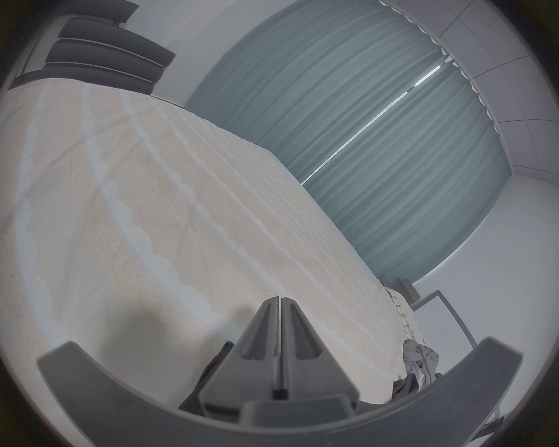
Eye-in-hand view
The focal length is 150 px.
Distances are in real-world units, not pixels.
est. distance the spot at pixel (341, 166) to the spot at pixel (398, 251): 105 cm
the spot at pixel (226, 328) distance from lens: 9 cm
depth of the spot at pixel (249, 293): 13 cm
